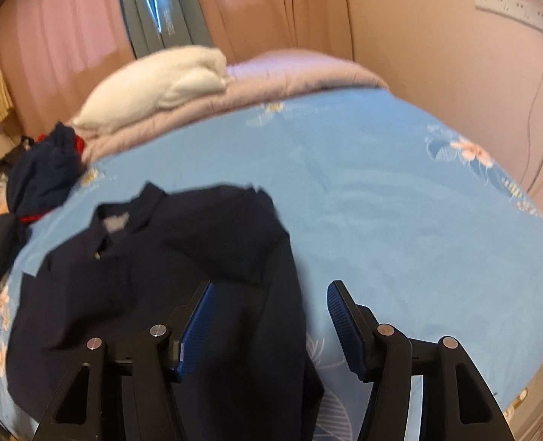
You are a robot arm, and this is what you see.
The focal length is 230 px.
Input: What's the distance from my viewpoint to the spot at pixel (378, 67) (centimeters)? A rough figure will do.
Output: ~101cm
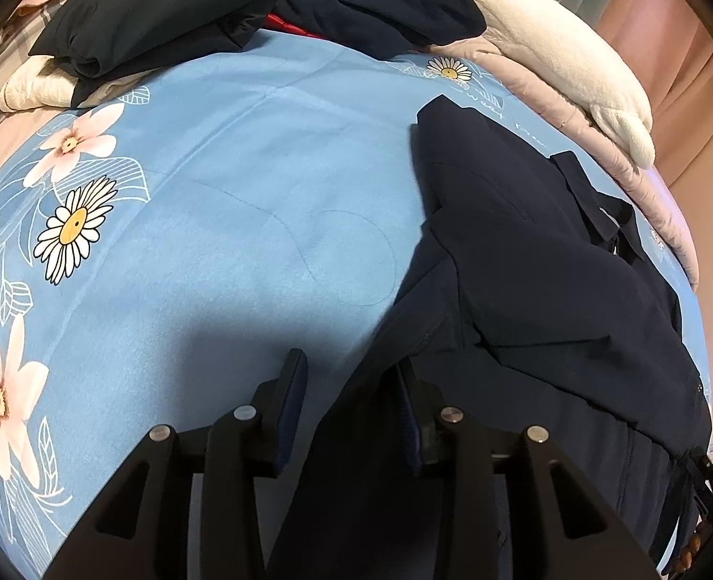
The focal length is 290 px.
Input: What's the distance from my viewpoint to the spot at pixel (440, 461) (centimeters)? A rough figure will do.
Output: ~6cm
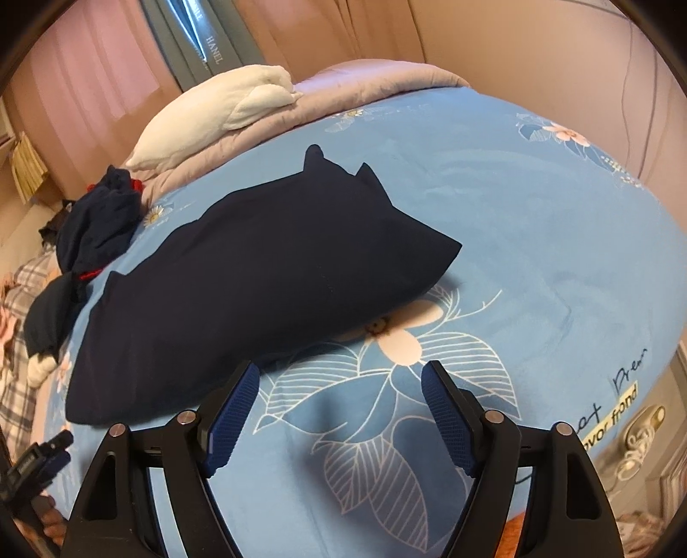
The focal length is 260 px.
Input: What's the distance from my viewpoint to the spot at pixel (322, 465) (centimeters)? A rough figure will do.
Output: ~15cm
